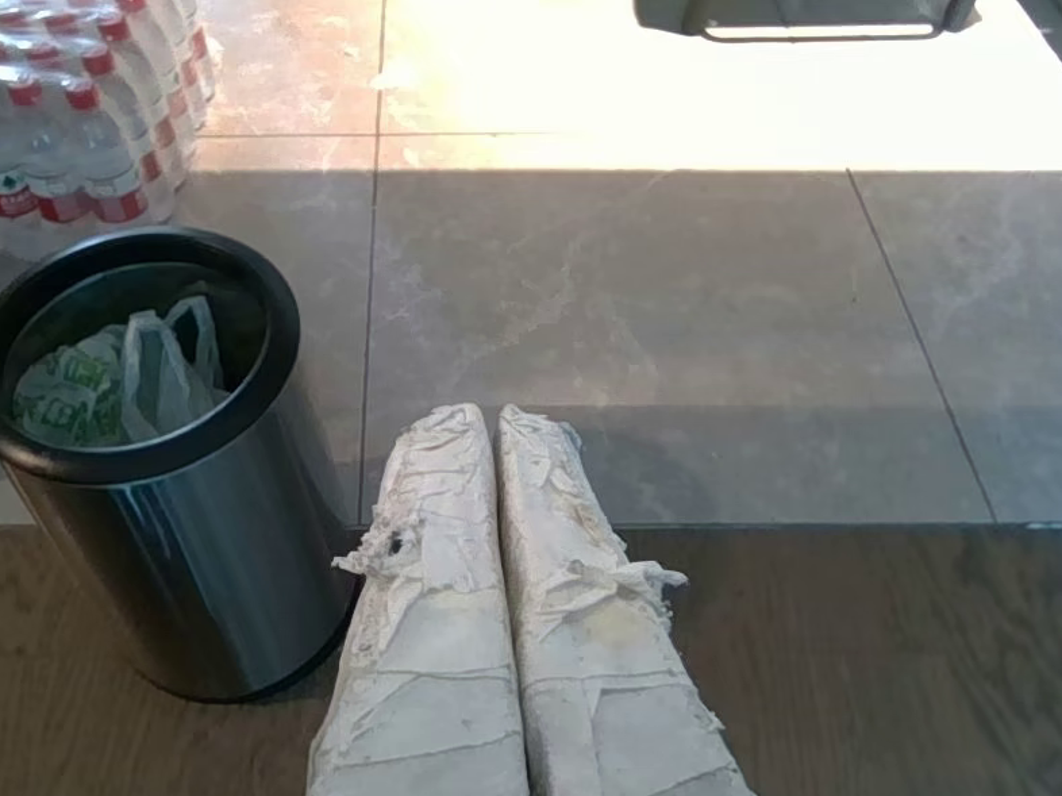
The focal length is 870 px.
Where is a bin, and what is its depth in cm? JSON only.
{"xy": [189, 519], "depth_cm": 53.2}
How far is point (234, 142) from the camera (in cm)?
117.5
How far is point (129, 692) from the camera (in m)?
0.753
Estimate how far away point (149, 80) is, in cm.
100.1
